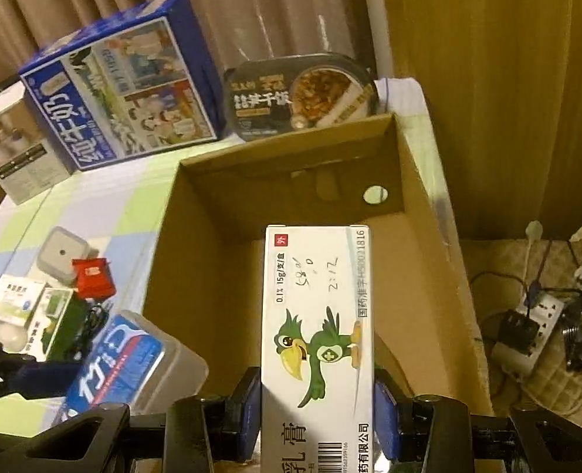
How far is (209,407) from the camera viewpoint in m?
0.098

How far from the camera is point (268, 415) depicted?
4.87 inches

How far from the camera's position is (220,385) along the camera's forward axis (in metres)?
0.362

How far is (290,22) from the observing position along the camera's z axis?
1.264 m

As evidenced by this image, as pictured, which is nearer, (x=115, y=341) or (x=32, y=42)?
(x=115, y=341)

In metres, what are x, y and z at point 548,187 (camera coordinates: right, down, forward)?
(0.496, -0.103, 0.733)

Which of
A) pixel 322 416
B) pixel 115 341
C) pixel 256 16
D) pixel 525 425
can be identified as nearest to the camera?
pixel 525 425

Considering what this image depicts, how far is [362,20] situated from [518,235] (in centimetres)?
83.6

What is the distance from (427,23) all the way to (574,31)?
235mm

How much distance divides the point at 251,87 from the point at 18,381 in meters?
0.445

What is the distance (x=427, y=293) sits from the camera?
0.374 meters

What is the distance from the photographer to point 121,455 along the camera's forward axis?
73 mm

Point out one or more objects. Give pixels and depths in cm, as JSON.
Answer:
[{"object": "blue milk carton case", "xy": [125, 91], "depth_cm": 55.9}, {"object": "floss box", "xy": [125, 361], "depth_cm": 17.6}, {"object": "checked cloth", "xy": [95, 215], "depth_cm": 59.2}, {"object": "red packet", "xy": [92, 273], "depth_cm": 48.1}, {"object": "dark instant rice bowl", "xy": [301, 94], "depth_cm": 50.7}, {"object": "green bird", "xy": [315, 338], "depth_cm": 13.1}]

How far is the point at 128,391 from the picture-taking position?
6.52 inches

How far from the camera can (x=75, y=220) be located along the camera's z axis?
598 millimetres

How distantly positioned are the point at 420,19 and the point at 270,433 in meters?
0.593

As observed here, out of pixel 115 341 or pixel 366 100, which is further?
pixel 366 100

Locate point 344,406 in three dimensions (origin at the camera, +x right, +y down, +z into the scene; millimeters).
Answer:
(16, 51, 123)
